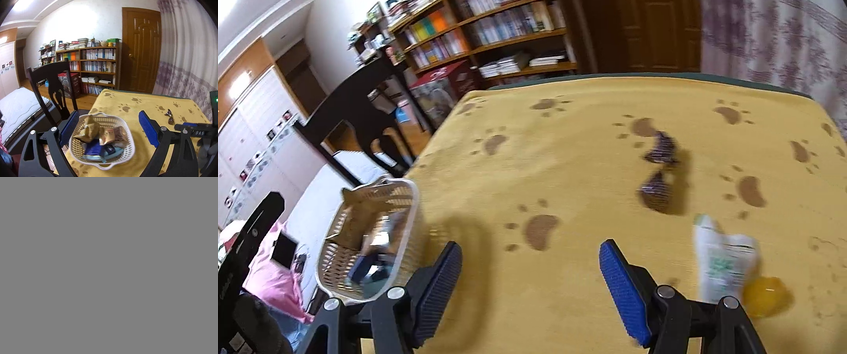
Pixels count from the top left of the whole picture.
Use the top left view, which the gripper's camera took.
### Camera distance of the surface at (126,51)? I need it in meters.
It's 1.568 meters away.

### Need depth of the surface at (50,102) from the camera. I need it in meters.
1.050 meters or so.

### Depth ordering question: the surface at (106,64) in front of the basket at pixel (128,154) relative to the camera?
Nope.

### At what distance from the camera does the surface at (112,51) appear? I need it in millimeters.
Looks like 1492 millimeters.

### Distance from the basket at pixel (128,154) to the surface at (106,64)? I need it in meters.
Roughly 1.602 meters in a straight line.

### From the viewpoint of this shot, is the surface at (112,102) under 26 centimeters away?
Nope.

